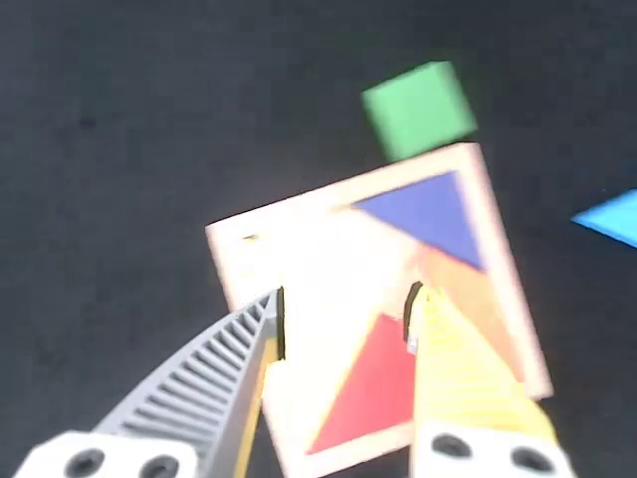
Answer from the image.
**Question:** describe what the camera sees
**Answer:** Two gripper fingers are over a pale square board holding blue, orange and red shapes, with a green piece and a light blue piece lying nearby on a dark surface.

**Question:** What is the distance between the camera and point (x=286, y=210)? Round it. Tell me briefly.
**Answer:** The depth is 21 cm.

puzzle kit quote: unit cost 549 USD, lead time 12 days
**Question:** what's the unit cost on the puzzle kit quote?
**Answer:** 549 USD

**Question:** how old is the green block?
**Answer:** Can't tell its age from a photo.

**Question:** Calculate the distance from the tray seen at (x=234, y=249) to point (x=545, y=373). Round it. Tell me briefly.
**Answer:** Roughly 15 cm in a straight line.

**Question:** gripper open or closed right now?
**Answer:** Open

